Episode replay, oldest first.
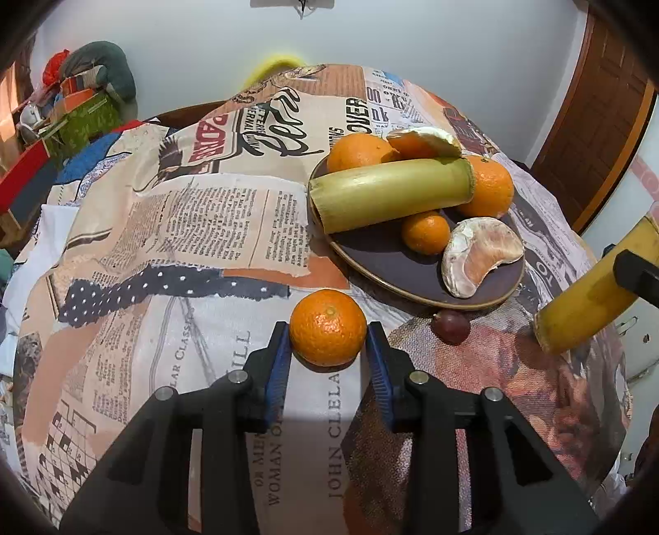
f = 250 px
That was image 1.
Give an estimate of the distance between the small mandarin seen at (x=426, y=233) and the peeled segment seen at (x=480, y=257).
4.8 centimeters.

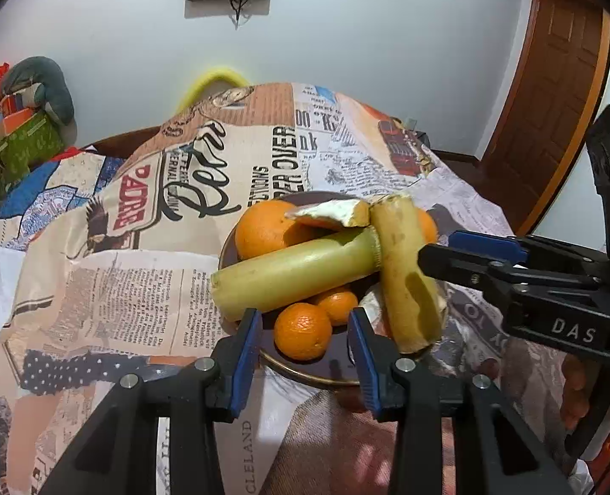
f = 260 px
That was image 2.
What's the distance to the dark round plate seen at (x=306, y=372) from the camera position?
14.9 centimeters.

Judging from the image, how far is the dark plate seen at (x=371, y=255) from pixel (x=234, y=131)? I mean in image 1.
26.1 centimeters.

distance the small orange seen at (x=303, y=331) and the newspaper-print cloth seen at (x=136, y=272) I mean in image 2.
14.3 centimeters.

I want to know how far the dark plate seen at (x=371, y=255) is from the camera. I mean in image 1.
16.2 centimeters.

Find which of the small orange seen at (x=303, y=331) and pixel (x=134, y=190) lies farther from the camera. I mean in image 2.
Pixel (x=134, y=190).

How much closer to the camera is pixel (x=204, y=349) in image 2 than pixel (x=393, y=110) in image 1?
26.6 centimeters.

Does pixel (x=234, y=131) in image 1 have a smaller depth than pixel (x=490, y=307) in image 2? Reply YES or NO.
NO.

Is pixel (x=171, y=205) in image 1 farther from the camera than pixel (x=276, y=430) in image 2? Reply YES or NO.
YES.

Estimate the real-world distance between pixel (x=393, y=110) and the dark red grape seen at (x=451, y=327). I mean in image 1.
45.5 centimeters.

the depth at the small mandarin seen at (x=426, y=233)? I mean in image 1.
15.5 centimeters.

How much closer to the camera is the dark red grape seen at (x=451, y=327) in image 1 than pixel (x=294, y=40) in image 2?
90.3 centimeters.

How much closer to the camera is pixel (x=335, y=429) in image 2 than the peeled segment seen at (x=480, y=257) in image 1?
2.7 centimeters.

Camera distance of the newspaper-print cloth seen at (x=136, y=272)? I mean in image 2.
18.1 centimeters.

